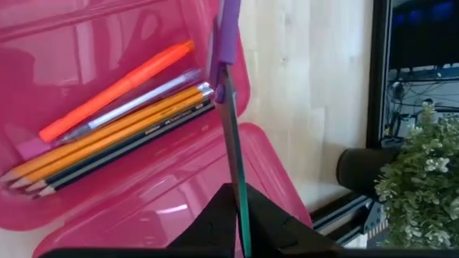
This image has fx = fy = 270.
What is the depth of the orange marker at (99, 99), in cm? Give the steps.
Real span ≈ 14.7 cm
Edge pixels: (41, 137), (193, 41)
Apparent span = √((193 − 41)² + (137 − 41)²) = 180 px
Depth = focal length × real span / apparent span = 270 × 14.7 / 180 = 22.1 cm
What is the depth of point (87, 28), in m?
0.198
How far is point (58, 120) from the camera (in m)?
0.189
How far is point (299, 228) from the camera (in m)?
0.067
